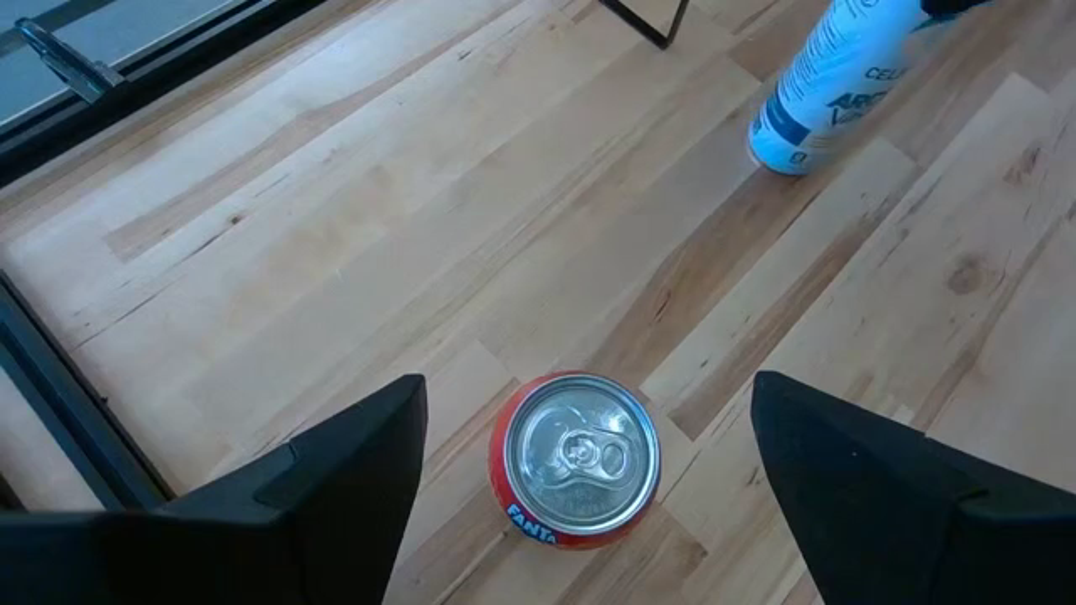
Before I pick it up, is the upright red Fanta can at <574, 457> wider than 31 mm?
Yes
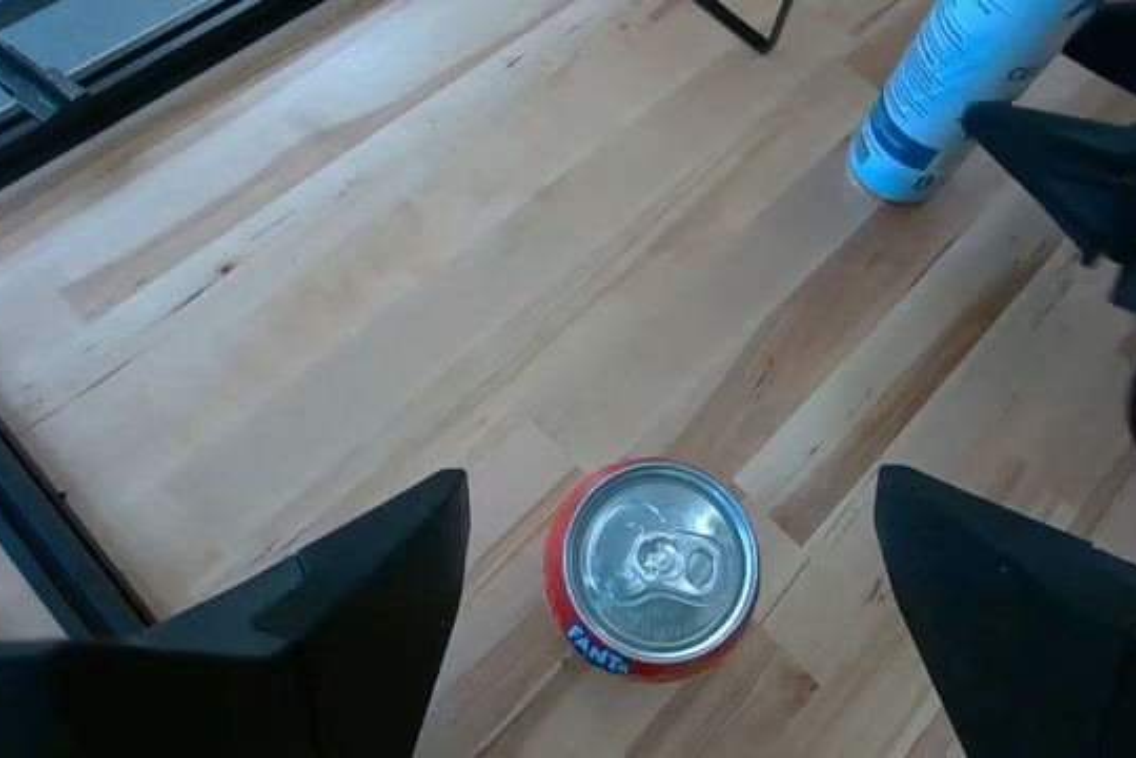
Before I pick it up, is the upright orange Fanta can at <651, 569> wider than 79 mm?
No
